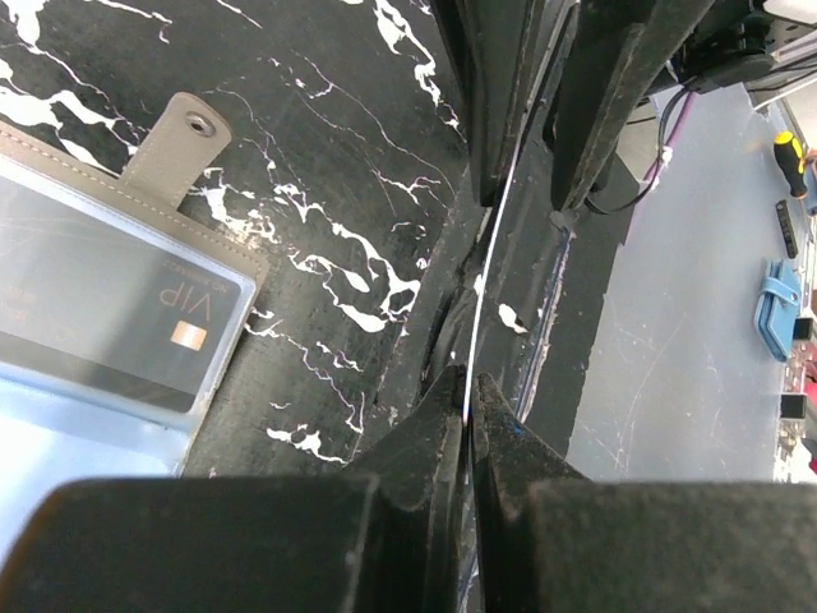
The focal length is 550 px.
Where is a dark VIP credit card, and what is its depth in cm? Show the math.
Pixel: (77, 303)
Endpoints: (52, 376), (104, 221)
Apparent size = sqrt((104 - 52)^2 + (376 - 221)^2) = 163 px
True size: about 5.5 cm
Distance from the camera = focal length * true size / apparent size = 550 * 5.5 / 163 = 18.6 cm
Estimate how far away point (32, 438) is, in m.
0.170
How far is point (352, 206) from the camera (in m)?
0.273
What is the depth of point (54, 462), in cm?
17.2
